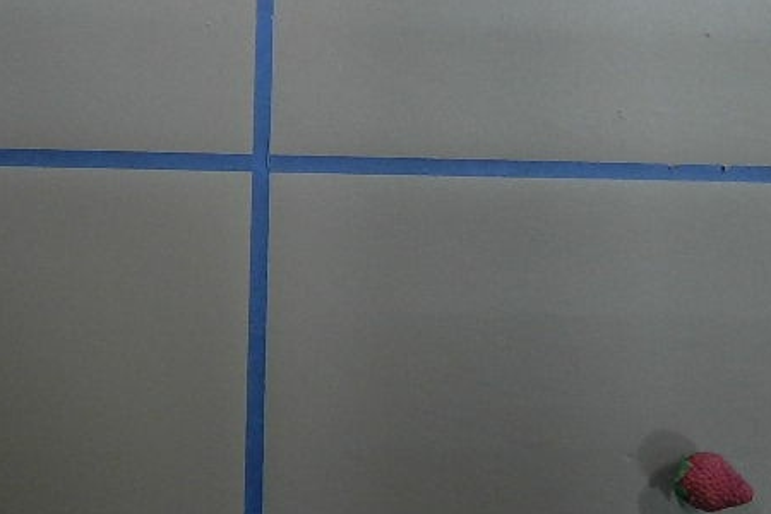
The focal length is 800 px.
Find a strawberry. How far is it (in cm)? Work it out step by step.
Position in the image: (711, 484)
Endpoints: (692, 506), (730, 464)
Size in pixels = sqrt((730 - 692)**2 + (506 - 464)**2) = 57 px
Actual size ~ 3.0 cm
Distance = focal length * actual size / size in pixels = 800 * 3.0 / 57 = 42.1 cm
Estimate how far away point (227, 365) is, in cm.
43.4
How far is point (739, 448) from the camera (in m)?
0.444
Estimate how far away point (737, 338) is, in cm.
45.0
